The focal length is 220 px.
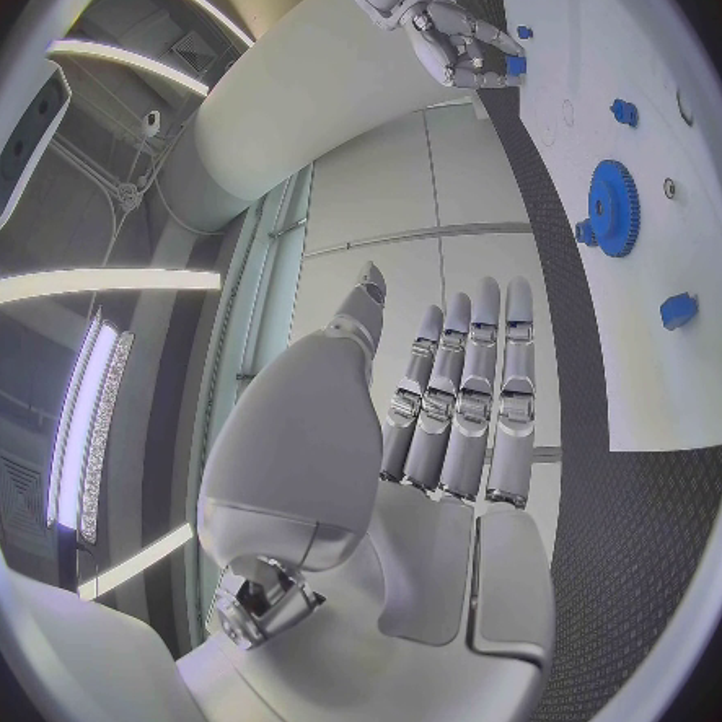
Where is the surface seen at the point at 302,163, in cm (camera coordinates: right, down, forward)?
(-38.7, -104.8, 120.0)

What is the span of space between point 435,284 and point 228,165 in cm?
143.2

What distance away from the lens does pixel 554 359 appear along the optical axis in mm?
695

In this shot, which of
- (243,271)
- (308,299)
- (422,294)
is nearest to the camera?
(422,294)

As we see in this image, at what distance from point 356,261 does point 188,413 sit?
1558mm

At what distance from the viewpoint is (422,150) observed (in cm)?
107.3

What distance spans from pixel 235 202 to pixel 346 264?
1.050 m

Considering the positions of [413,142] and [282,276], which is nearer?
[413,142]

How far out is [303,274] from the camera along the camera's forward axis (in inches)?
49.70

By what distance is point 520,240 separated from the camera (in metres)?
0.811

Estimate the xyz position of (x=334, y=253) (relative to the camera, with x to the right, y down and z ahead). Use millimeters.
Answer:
(-150, -497, 1199)

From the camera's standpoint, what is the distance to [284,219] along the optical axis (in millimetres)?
1960

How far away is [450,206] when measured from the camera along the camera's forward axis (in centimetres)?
96.1

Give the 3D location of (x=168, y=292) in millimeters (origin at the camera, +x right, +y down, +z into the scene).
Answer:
(-1492, -416, 1282)

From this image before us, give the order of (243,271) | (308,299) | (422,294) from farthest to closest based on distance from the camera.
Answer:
1. (243,271)
2. (308,299)
3. (422,294)

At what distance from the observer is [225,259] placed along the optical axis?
1.546 m

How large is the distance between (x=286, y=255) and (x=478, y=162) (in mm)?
1652

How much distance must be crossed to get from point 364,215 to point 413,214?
28.9 centimetres

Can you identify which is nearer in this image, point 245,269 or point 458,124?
point 458,124

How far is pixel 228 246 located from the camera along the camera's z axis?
1.570 metres

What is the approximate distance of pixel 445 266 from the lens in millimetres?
936

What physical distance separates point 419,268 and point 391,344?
1.067 ft

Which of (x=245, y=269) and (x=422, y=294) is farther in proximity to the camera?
(x=245, y=269)
